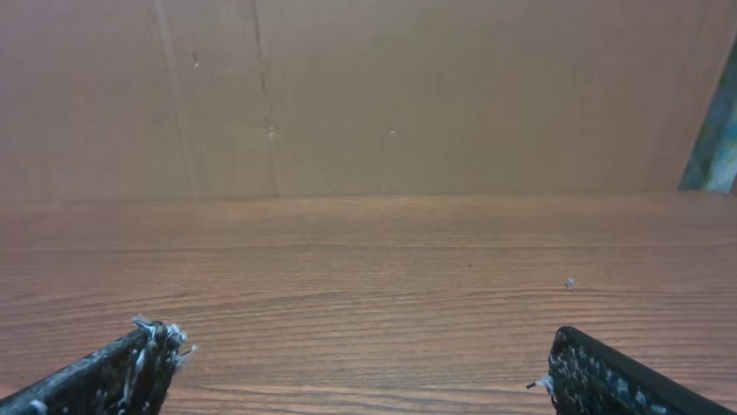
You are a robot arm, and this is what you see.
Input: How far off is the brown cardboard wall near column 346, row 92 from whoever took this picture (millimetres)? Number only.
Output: 569
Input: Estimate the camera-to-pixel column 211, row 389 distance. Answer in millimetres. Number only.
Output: 300
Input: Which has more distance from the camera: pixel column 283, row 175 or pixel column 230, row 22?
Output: pixel column 283, row 175
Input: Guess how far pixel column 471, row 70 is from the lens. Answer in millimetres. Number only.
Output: 551
